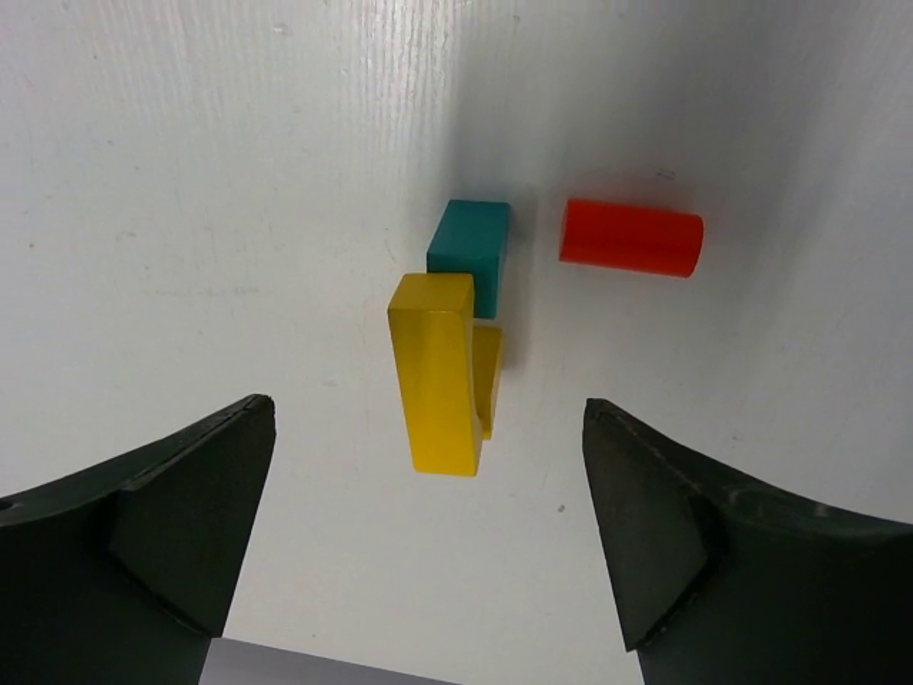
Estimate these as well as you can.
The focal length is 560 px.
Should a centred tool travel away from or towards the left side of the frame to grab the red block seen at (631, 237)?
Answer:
away from
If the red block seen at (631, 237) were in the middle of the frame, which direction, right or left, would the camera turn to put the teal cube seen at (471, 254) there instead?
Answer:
left
